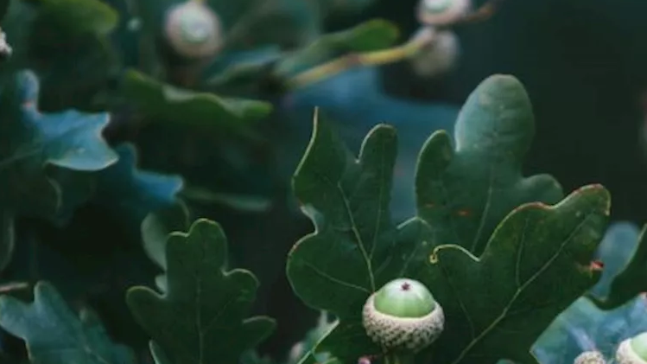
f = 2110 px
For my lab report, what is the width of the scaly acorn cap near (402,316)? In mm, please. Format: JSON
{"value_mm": 17}
